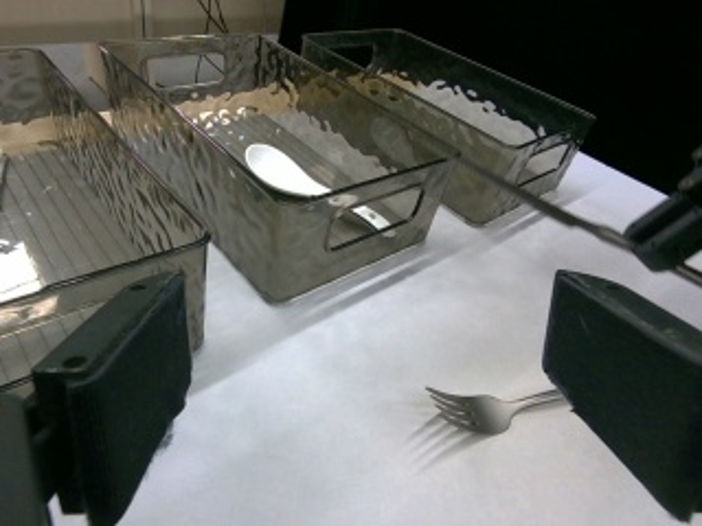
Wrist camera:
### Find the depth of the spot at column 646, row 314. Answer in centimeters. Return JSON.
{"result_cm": 8}

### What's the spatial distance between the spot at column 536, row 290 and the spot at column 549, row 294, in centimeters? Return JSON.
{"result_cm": 1}

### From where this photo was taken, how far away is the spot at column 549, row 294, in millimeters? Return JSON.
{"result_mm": 359}

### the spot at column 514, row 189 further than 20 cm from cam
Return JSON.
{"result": true}

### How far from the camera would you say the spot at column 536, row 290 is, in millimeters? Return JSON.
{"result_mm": 358}

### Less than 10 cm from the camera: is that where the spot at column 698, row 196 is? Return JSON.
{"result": false}

